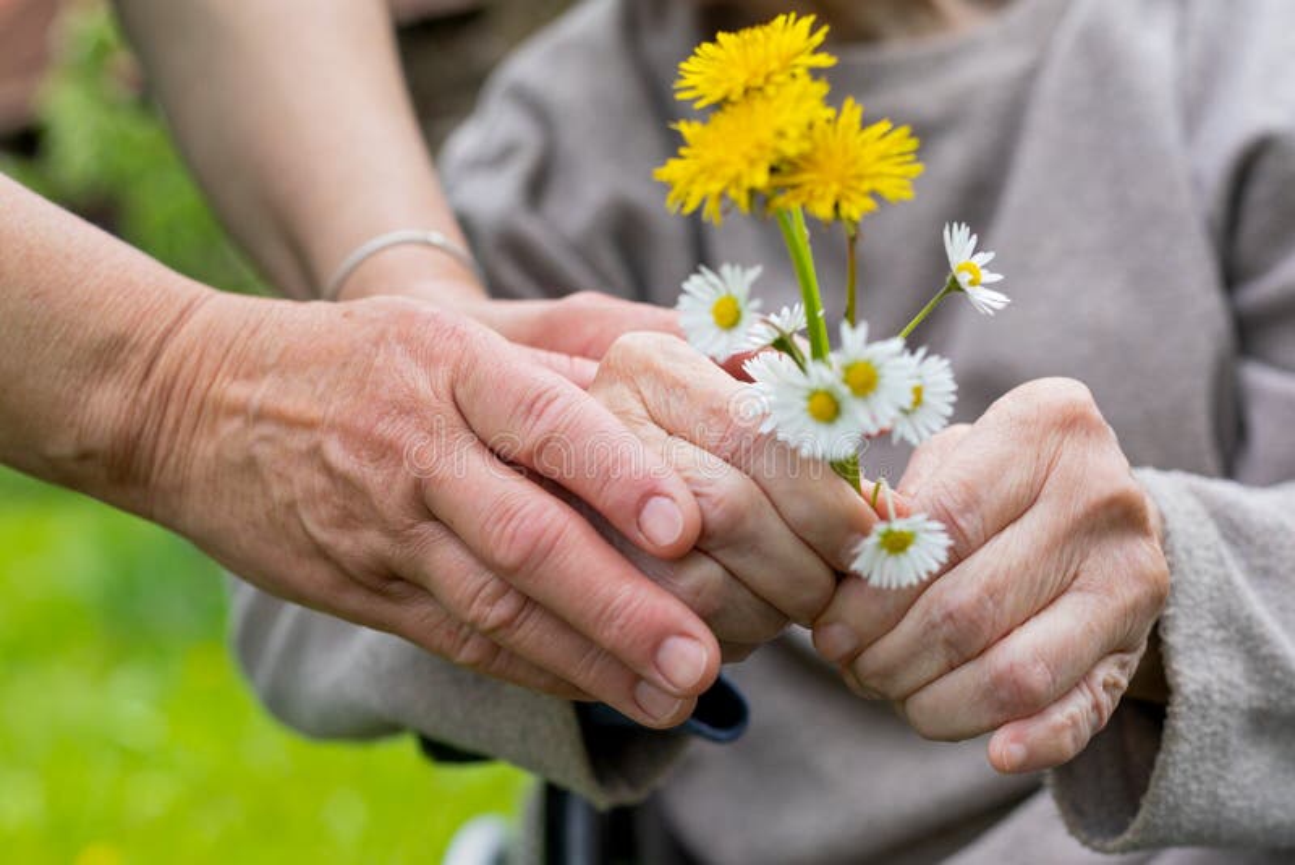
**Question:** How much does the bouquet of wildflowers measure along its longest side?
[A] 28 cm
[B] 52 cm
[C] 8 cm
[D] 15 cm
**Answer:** D

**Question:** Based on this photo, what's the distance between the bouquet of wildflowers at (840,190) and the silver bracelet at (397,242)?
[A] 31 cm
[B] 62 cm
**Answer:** A

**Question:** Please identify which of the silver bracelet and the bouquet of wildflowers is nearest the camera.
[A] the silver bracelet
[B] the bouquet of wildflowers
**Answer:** B

